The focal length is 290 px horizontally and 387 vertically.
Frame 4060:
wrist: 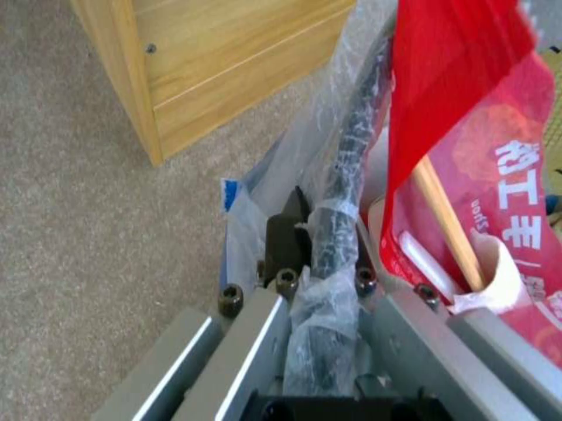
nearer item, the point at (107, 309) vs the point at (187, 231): the point at (107, 309)
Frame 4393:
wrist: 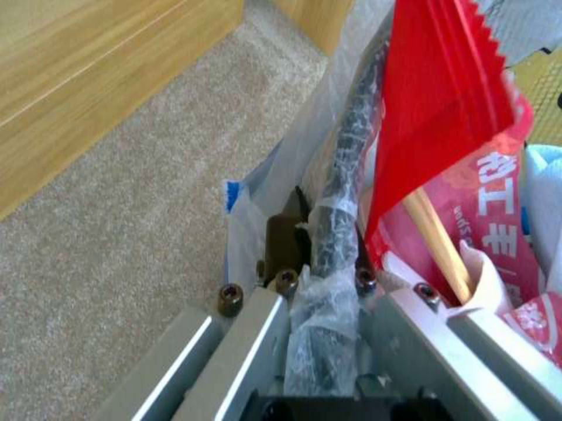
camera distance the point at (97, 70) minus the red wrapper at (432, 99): 25.3 cm
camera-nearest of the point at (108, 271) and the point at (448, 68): the point at (448, 68)
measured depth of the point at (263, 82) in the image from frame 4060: 48.1 cm
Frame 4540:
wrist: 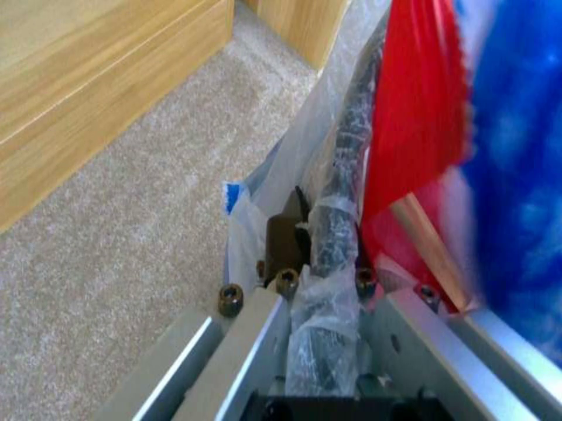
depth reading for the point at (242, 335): 7.8 cm
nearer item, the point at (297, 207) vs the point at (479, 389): the point at (479, 389)
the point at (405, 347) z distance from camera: 7.9 cm
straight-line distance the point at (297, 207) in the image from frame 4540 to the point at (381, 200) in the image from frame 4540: 3.9 cm
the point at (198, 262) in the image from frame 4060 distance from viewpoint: 39.2 cm
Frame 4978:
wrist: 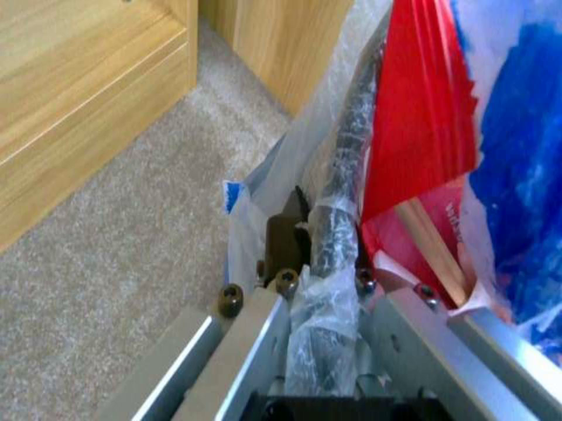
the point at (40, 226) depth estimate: 33.1 cm
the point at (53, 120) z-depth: 27.9 cm
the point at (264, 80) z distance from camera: 48.4 cm
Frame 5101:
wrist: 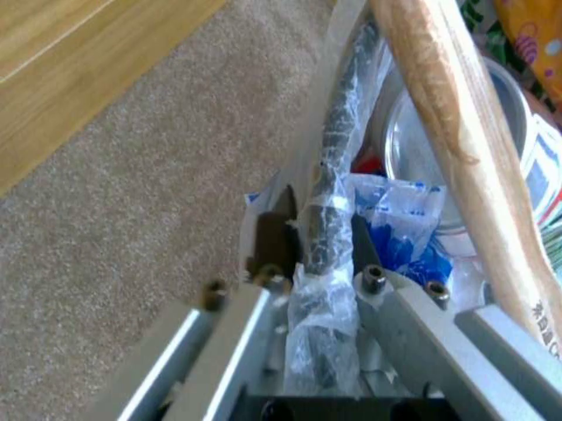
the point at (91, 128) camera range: 29.8 cm
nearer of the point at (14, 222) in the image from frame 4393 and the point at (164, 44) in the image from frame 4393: the point at (14, 222) in the image from frame 4393
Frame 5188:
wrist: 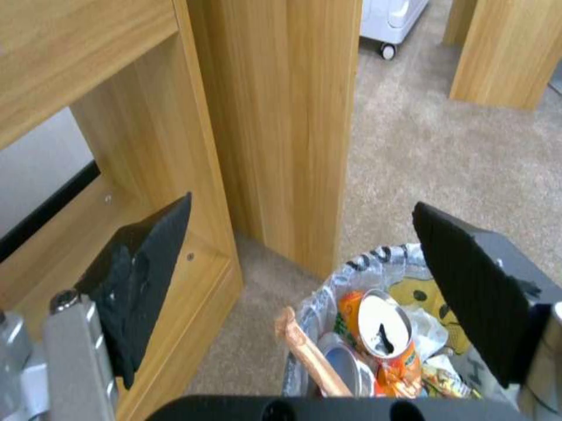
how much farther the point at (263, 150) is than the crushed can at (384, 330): 22.4 cm
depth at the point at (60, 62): 23.4 cm
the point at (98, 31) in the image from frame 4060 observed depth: 38.6 cm
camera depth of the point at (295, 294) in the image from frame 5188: 57.5 cm
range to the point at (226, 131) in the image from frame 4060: 47.4 cm
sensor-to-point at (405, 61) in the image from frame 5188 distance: 116.2 cm
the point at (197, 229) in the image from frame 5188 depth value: 55.5 cm
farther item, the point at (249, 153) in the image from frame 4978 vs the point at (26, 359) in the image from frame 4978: the point at (249, 153) in the image from frame 4978
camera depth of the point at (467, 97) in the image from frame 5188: 89.1 cm
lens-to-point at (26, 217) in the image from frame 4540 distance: 35.6 cm
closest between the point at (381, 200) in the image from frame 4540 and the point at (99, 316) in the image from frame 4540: the point at (381, 200) in the image from frame 4540
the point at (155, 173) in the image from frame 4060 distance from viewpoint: 41.8 cm
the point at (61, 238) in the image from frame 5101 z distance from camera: 27.8 cm
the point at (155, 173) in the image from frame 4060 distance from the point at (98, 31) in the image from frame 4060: 16.1 cm
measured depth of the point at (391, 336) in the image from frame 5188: 28.4 cm
